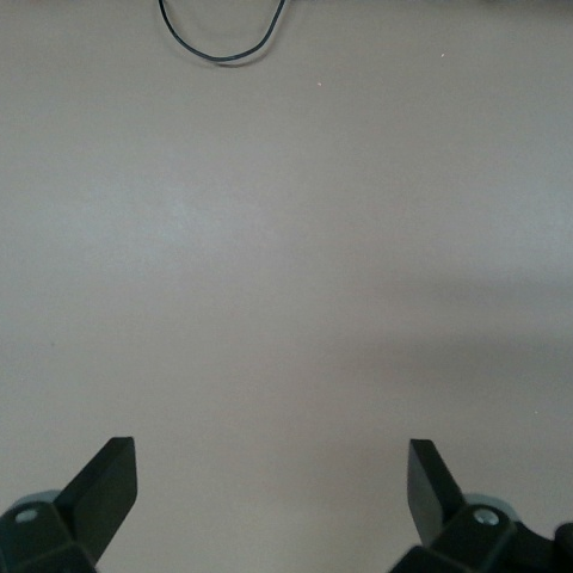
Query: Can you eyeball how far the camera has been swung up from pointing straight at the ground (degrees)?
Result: 6
